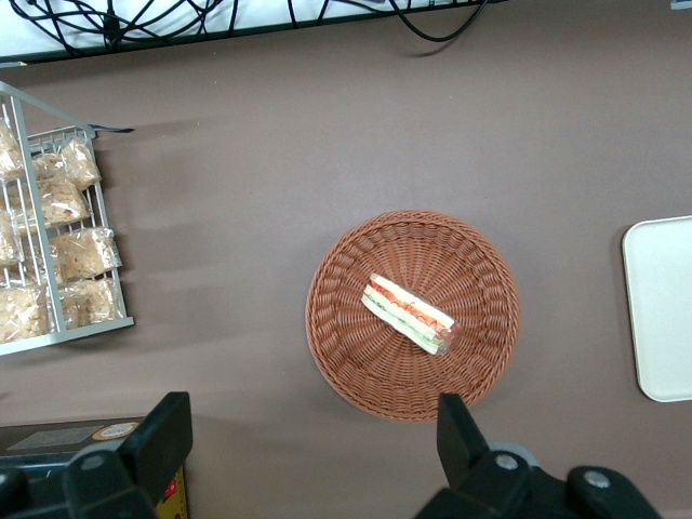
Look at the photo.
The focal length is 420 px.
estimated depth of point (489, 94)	62.6 centimeters
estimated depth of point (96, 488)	9.5 centimeters
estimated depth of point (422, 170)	63.1 centimeters
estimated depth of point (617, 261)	61.5 centimeters
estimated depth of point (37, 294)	56.2 centimeters
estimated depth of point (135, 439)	11.6 centimeters
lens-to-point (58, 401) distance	66.1 centimeters
